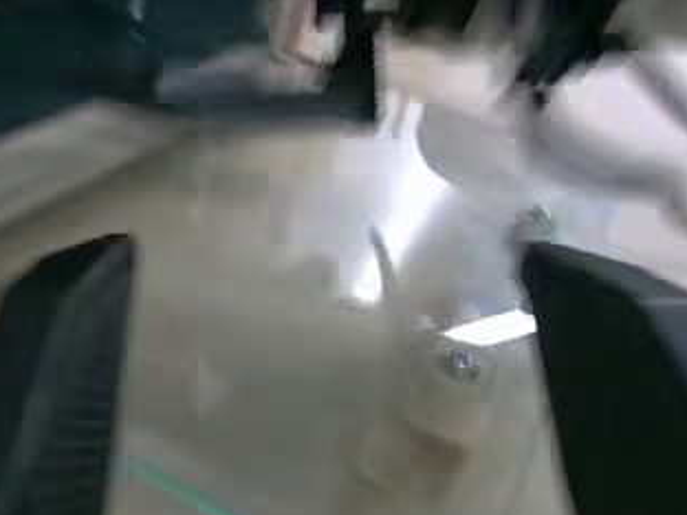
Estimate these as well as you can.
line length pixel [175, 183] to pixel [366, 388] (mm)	113
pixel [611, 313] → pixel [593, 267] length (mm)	9
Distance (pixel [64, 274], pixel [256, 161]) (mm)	265
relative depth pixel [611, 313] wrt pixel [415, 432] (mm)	-151
